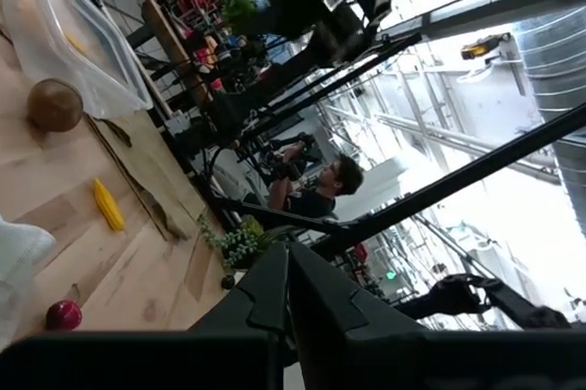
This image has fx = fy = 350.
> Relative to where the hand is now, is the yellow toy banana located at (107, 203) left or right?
The answer is left.
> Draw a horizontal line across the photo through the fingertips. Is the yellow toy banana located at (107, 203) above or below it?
In the photo, the yellow toy banana located at (107, 203) is above the fingertips.
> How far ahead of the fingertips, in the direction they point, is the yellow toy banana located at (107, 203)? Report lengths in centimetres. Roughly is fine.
I'd say 27 cm.
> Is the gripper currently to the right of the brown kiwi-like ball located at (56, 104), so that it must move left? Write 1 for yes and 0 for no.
1
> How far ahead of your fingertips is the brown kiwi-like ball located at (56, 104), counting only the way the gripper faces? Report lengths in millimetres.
The brown kiwi-like ball located at (56, 104) is 270 mm ahead.
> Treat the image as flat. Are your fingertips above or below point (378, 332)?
The fingertips appear above point (378, 332) in the image.
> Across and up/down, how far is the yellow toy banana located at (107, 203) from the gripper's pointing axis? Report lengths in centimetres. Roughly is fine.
The sideways and vertical offset from the gripper's axis to the yellow toy banana located at (107, 203) is 18 cm to the left and 8 cm down.
